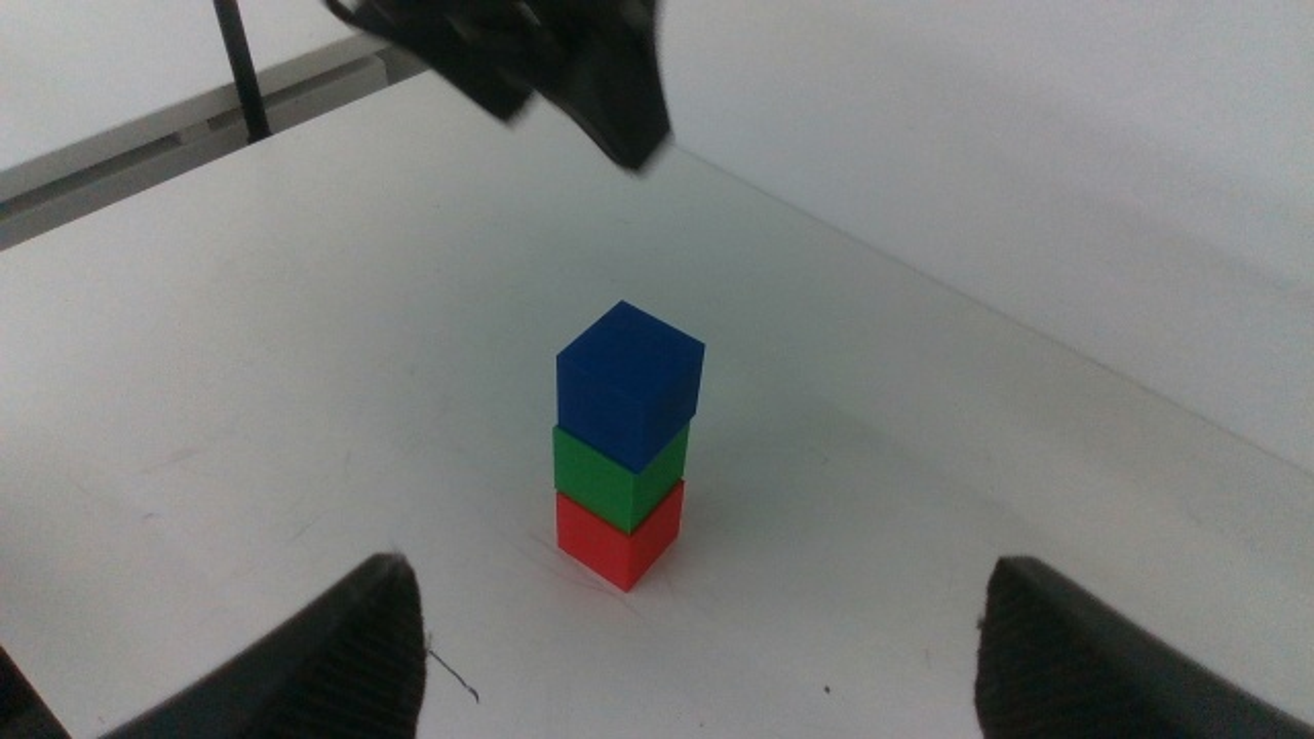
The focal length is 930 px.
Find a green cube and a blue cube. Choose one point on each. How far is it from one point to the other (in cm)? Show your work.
Green cube: at (619, 493), depth ≈ 46.1 cm
Blue cube: at (631, 362), depth ≈ 42.8 cm
Difference across the image ≈ 6.5 cm
Depth difference = 46.1 − 42.8 = 3.3 cm
Distance = √(difference across the image² + depth difference²) = √(6.5² + 3.3²) = 7.3 cm
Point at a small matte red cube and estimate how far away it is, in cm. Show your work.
Location: (619, 555)
Opposite edges: (559, 545), (675, 533)
Size in the image = √((675 − 559)² + (545 − 533)²) = 117 px
Real size ≈ 6.5 cm
Depth = focal length × real size ÷ size in the image = 930 × 6.5 ÷ 117 = 51.7 cm
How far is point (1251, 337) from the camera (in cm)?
58.9
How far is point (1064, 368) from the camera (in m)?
0.662
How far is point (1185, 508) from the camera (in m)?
0.579
